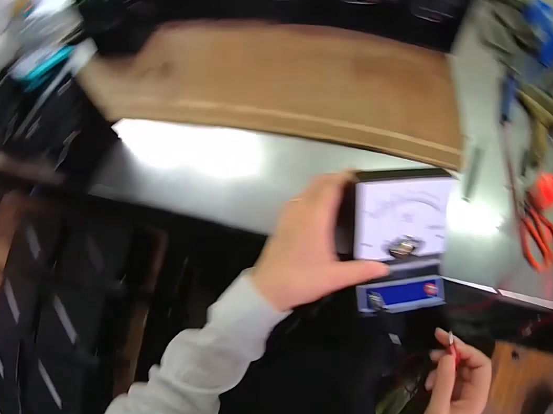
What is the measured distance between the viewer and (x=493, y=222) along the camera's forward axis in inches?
12.90

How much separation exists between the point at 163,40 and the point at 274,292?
0.435 meters

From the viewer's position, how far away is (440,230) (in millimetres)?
283

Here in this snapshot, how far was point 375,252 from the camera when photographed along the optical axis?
0.925 feet

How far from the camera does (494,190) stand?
13.91 inches

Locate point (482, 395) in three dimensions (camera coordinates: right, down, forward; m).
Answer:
(0.204, 0.179, 0.226)

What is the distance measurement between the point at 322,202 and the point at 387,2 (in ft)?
1.242

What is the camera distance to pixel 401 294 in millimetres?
287

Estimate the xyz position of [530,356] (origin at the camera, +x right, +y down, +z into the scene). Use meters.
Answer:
(0.418, 0.233, 0.360)

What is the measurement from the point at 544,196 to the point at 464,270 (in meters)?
0.172

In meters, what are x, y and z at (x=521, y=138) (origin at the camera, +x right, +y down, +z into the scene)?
(0.379, -0.117, 0.385)

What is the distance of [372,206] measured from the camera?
0.263m

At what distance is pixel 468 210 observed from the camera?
1.099ft

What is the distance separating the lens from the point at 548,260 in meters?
0.310

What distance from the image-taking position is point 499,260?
0.310 metres
